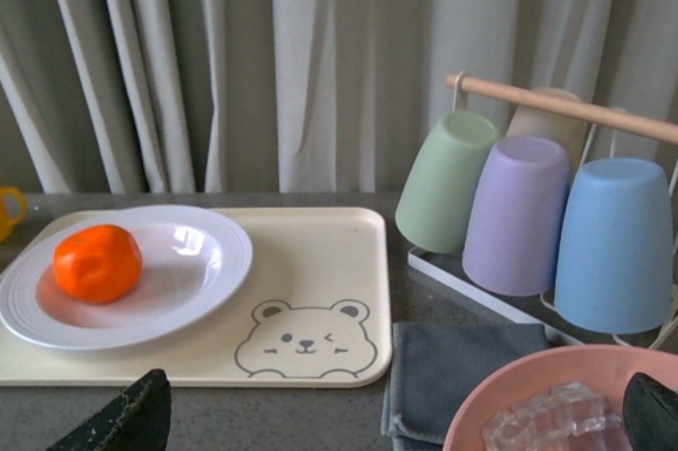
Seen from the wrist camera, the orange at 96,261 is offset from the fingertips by 9.0 inches left.
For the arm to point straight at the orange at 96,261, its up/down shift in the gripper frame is 6.4 inches down.
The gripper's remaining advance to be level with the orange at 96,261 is 13.0 inches.
